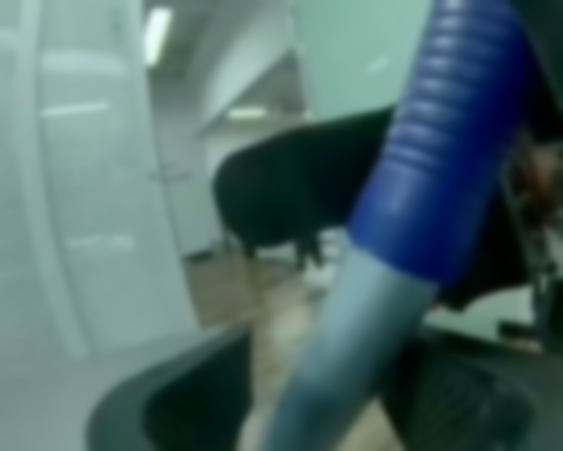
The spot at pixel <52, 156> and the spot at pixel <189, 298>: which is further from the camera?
the spot at pixel <189, 298>
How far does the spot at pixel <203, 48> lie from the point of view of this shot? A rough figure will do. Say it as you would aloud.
three thousand nine hundred twelve millimetres
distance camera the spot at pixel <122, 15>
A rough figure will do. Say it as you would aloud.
one thousand eight millimetres
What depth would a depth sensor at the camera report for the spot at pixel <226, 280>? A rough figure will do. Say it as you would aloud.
three thousand eight hundred three millimetres
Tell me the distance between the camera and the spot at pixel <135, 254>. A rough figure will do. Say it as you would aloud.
one thousand one hundred thirty-seven millimetres
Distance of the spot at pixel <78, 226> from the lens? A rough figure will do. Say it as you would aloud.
one thousand sixteen millimetres
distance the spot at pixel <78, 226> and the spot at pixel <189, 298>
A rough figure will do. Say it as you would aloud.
five hundred sixty-five millimetres
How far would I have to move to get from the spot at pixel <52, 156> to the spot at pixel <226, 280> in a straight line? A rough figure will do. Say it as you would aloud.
three thousand thirty-five millimetres
